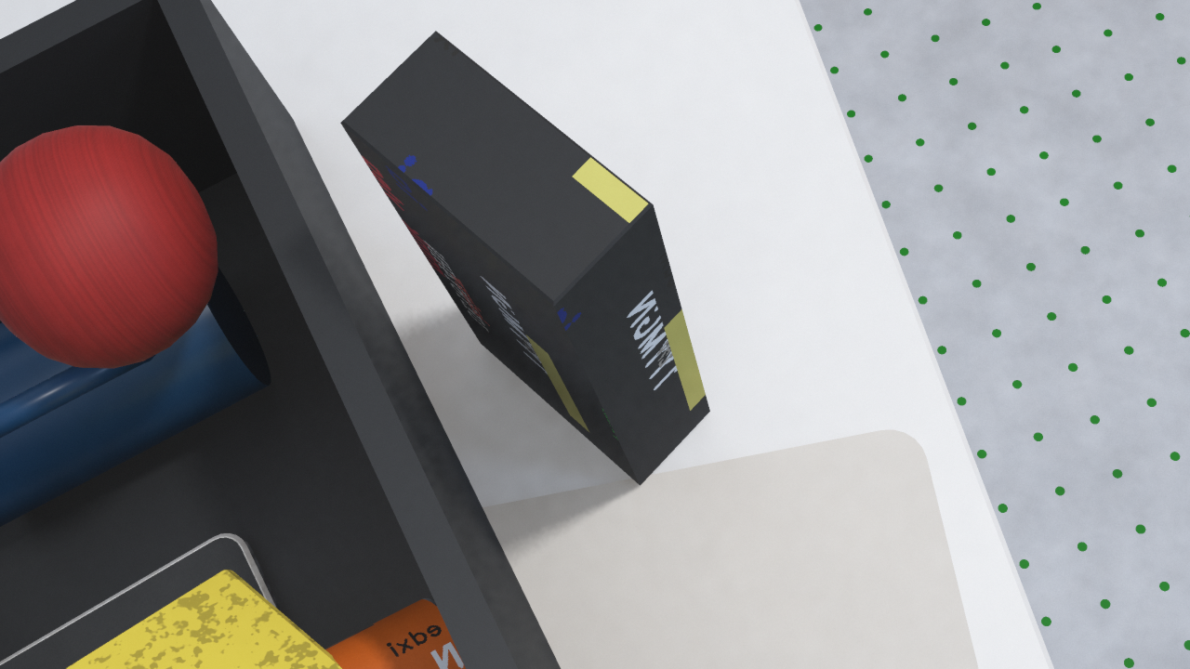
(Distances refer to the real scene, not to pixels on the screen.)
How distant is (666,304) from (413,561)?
0.16 metres

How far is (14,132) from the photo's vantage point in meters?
0.55

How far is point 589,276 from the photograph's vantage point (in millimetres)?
405

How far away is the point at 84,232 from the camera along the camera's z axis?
45.8cm

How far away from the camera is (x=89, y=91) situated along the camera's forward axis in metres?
0.55

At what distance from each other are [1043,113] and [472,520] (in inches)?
38.39

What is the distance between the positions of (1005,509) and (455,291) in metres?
0.81

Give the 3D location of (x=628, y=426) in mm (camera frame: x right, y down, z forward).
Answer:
(11, 30, 509)

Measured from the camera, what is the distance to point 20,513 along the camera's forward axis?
0.57 m

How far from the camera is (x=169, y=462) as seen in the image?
591 mm

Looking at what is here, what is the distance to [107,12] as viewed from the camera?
1.722ft

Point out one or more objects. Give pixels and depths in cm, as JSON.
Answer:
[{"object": "box", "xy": [537, 252], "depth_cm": 40.6}]

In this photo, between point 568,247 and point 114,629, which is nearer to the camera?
point 568,247

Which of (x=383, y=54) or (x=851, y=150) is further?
(x=383, y=54)

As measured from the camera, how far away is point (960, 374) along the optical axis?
127.9cm

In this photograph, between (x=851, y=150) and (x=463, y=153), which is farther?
(x=851, y=150)

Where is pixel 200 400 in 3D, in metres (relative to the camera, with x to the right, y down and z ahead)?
(-0.140, 0.024, 0.556)

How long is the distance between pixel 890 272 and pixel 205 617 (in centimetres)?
27.2
